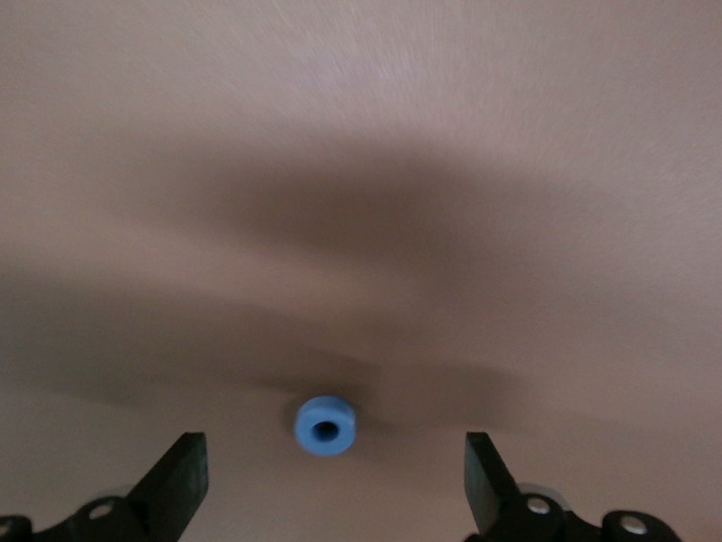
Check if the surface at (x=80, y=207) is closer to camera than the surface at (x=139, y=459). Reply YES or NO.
YES.
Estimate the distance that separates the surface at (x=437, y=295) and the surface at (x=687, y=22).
approx 0.117 metres
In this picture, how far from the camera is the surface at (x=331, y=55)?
About 0.137 metres.
